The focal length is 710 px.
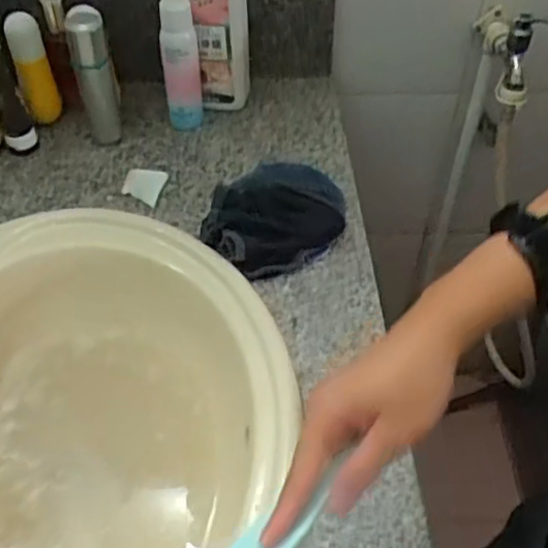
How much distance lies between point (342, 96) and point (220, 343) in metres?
0.467

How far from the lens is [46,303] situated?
2.493 feet

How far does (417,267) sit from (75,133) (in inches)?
29.73

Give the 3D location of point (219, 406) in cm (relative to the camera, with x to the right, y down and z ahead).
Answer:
(-5.3, 12.8, 69.7)

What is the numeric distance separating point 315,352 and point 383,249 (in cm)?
69.0

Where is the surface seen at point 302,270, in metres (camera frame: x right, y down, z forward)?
(0.030, -0.004, 0.753)

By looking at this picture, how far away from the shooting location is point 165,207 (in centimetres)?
80.3

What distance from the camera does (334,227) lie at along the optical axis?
29.55 inches

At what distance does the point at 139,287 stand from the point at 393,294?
768 mm

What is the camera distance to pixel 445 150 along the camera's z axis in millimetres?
1176

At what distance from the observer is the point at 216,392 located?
70.2cm

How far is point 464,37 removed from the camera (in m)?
0.985

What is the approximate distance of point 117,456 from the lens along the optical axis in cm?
70.8

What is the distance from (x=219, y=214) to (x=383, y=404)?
14.77 inches

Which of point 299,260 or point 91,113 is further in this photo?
point 91,113

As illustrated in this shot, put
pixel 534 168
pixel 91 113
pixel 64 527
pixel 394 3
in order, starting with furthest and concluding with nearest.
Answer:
pixel 534 168, pixel 394 3, pixel 91 113, pixel 64 527

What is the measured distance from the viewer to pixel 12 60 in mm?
824

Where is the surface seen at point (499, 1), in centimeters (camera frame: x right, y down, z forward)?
(30.3, -36.4, 93.6)

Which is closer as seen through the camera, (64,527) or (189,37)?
(64,527)

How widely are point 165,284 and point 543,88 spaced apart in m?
0.580

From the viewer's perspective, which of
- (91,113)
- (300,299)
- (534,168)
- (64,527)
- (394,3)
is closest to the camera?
(64,527)

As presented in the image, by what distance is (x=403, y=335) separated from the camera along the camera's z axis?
42.7cm

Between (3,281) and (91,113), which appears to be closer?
(3,281)
